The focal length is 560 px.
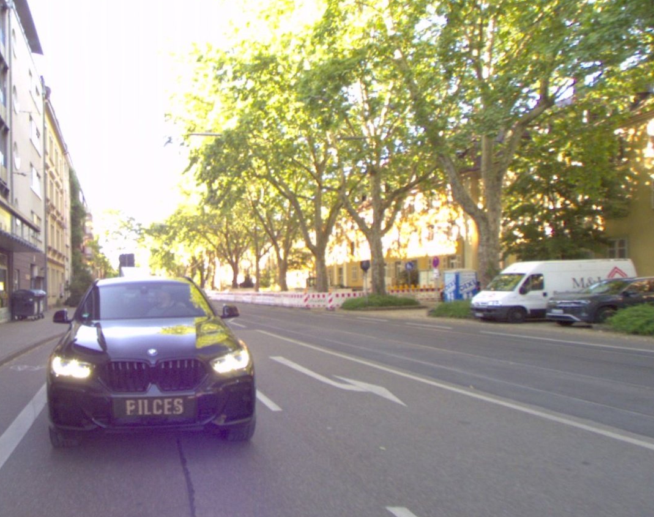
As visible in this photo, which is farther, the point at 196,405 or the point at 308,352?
the point at 308,352

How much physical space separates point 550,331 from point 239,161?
22.2m

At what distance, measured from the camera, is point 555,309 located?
72.7 ft

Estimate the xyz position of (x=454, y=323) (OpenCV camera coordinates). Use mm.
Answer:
(4612, 2717, 25454)

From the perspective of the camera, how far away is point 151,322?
6834 mm

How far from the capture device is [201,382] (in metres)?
4.62

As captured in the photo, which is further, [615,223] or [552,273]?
[615,223]

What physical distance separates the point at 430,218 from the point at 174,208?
1424 inches

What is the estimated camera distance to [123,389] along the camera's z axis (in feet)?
15.0

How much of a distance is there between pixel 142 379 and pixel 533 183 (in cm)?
3452

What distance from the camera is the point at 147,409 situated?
4.36m

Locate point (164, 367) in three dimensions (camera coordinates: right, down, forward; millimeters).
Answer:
(-1415, 942, 4638)

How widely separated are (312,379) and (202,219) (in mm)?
59972

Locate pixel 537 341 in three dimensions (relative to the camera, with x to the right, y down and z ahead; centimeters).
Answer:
(507, 226, 1719)

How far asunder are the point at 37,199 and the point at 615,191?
31.4 meters

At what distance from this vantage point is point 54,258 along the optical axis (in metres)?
37.8

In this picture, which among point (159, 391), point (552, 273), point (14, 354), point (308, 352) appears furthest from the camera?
point (552, 273)

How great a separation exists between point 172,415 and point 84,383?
796 mm

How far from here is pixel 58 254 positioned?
39816 millimetres

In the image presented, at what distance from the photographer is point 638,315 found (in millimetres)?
19760

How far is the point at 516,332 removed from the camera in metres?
20.7

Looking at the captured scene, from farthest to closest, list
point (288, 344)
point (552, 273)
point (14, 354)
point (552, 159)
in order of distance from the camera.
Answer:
point (552, 159)
point (552, 273)
point (288, 344)
point (14, 354)
